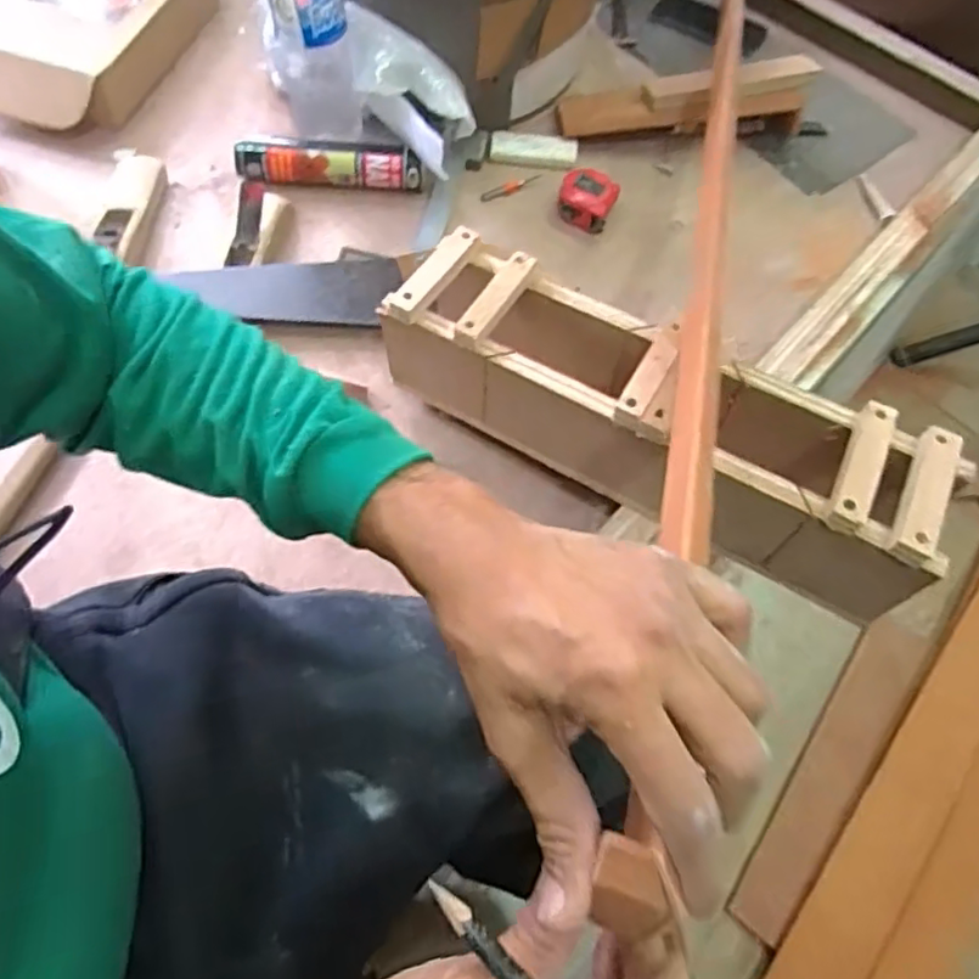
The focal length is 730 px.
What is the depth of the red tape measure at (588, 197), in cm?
84.4
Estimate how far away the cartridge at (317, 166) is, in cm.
85.1
